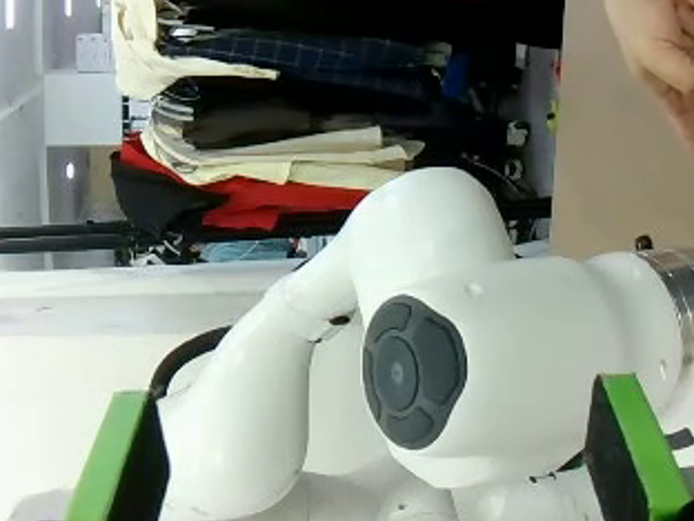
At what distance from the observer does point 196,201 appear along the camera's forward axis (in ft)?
7.085

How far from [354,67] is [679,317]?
157.5 cm

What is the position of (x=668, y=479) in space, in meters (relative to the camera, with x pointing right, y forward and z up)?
(0.046, 0.108, -0.033)

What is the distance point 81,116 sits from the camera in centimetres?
575.6

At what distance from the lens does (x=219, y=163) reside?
200.1 cm

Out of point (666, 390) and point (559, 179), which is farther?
point (559, 179)

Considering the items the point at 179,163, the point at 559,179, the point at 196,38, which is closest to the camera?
the point at 559,179

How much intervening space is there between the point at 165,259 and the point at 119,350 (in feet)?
2.278

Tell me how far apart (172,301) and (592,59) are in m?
1.377

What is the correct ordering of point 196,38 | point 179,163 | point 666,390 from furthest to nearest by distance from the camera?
point 179,163 → point 196,38 → point 666,390

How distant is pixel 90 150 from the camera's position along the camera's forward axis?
234.64 inches

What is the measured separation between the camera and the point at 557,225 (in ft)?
3.339

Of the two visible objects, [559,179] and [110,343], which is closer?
[559,179]

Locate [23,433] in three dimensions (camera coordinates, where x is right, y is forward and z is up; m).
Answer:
(-0.778, 1.825, -0.430)

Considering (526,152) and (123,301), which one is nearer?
(123,301)

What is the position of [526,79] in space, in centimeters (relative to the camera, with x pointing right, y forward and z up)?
(72.2, 313.5, 72.2)

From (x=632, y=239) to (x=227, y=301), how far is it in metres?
1.359

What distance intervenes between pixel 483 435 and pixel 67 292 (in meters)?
1.876

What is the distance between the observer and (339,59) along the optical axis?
1.811 meters

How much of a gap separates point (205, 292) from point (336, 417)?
0.469m

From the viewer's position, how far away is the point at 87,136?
19.052 feet

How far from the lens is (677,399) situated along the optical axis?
36.8cm

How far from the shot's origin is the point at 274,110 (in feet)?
6.474
